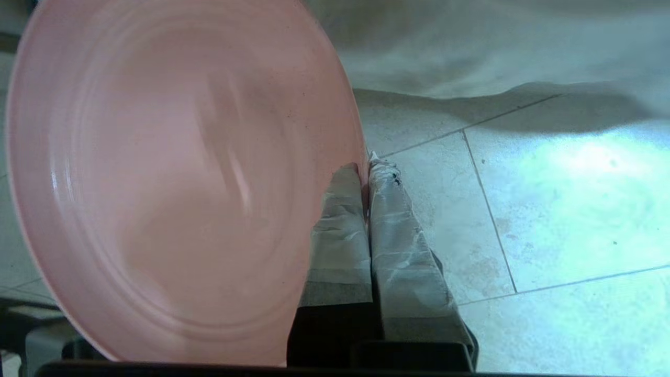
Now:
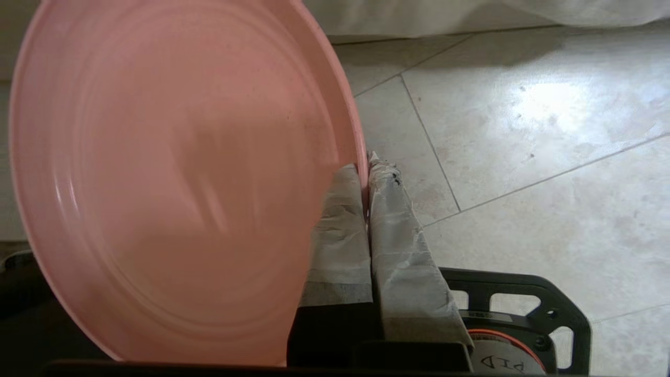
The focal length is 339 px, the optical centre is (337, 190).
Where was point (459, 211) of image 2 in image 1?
[515, 293]
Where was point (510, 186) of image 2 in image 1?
[581, 274]
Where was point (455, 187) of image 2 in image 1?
[514, 265]
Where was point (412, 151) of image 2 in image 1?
[467, 217]
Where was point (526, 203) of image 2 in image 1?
[599, 296]
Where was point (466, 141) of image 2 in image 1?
[534, 215]
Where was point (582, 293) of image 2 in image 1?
out of view
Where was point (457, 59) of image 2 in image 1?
[534, 121]
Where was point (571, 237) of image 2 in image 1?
[654, 344]
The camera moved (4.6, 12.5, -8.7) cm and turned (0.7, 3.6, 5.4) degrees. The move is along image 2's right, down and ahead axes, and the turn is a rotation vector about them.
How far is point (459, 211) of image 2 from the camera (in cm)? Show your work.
In image 1: (515, 293)
Lens distortion: small
Without the rotation = (515, 293) rotated by (-0.7, -3.6, -5.4) degrees = (498, 278)
Disparity in y = 278 - 211 = 67 px
Pixels from centre = 278 - 190 = 88 px
Depth = (focal length · move down - pixels from centre · move ahead) / disparity = (339 · 12.5 - 88 · (-8.7)) / 67 = (4237.5 - (-765.6)) / 67 = 5003.1 / 67 = 74.7 cm
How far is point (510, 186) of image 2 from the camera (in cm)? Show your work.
In image 1: (581, 274)
Lens distortion: small
Without the rotation = (581, 274) rotated by (-0.7, -3.6, -5.4) degrees = (557, 253)
Disparity in y = 253 - 186 = 67 px
Pixels from centre = 253 - 190 = 63 px
Depth = (focal length · move down - pixels from centre · move ahead) / disparity = (339 · 12.5 - 63 · (-8.7)) / 67 = (4237.5 - (-548.1)) / 67 = 4785.6 / 67 = 71.4 cm
